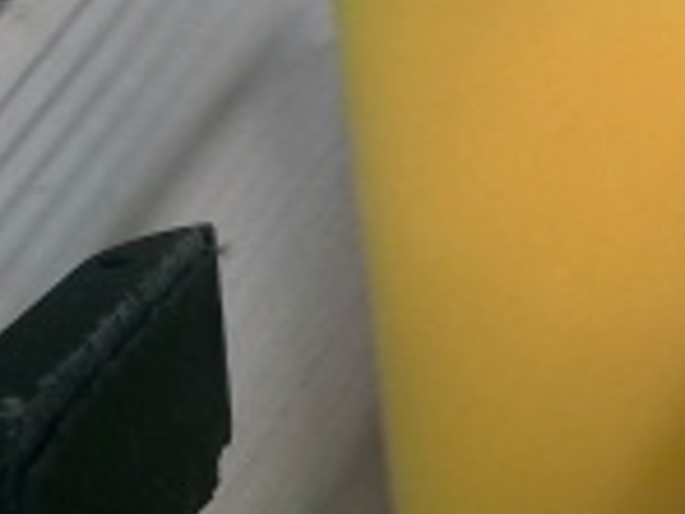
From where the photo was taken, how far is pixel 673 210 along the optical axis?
114mm

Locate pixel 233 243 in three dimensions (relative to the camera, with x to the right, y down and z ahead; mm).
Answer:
(-15, -2, 150)

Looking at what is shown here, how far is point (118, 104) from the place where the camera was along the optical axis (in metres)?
0.15

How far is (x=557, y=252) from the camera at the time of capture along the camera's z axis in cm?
11.5

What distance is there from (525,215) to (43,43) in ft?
0.26

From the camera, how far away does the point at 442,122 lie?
119mm

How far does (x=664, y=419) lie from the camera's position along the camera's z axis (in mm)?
110

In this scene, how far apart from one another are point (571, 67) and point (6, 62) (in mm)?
85

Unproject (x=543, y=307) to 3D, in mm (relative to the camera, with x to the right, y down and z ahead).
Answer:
(23, 6, 114)

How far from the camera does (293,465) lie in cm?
14.4

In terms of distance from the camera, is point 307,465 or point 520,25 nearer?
point 520,25

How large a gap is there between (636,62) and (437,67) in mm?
24

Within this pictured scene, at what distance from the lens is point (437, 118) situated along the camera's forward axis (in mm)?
119

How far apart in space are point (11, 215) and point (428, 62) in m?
0.07

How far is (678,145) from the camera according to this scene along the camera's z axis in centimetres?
11.5

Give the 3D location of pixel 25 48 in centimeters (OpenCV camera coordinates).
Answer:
(-4.5, -3.1, 15.7)

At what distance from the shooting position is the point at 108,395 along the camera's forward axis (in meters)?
0.08

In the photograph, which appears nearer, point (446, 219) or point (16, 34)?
point (446, 219)

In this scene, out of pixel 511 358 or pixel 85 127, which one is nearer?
pixel 511 358

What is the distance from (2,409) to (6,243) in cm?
8.7

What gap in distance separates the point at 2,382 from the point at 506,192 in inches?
2.44
